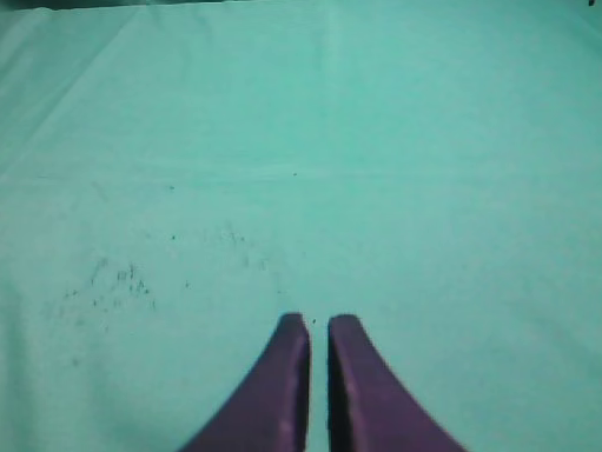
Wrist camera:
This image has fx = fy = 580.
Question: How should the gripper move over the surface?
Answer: Keep the fingertips slightly above it so they don't snag or drag the material.

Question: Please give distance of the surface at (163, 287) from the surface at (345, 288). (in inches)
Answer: Around 3.9 inches, point to point.

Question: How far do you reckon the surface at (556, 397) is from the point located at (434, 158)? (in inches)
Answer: The distance is about 7.1 inches.

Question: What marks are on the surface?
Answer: Small dark specks and faint creases

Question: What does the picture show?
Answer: A pale green, cloth-like surface with faint creases and some dark specks, with two dark gripper fingers at the bottom edge.

